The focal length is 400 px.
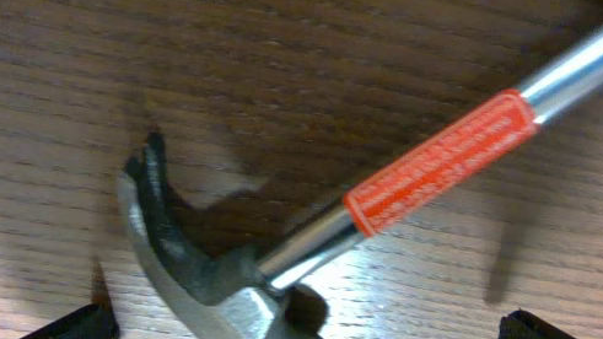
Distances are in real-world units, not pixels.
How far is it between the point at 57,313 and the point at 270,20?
0.275 feet

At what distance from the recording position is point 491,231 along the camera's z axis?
92 millimetres

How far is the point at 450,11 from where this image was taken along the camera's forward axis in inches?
2.84

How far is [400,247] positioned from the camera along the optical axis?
92 millimetres

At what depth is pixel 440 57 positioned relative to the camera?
75 mm

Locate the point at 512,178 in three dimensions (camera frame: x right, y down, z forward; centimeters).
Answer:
(4.6, 0.2, 8.6)

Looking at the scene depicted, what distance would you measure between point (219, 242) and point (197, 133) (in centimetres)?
2.5

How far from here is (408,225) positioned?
3.53 inches

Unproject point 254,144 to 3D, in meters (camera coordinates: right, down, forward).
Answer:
(-0.009, -0.005, 0.080)

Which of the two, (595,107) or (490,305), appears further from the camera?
(490,305)

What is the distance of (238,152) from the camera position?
80 mm

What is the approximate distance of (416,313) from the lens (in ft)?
0.331

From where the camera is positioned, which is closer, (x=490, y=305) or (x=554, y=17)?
(x=554, y=17)

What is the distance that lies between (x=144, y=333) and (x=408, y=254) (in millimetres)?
68

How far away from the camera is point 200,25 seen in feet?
0.232

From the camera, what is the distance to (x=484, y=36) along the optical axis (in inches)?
2.92

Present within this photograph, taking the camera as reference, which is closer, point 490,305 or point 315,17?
point 315,17

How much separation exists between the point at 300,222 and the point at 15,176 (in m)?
0.058

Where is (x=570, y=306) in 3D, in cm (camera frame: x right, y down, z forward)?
(7.2, 3.7, 10.3)

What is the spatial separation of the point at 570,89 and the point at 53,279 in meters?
0.112

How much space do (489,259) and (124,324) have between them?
0.091 metres
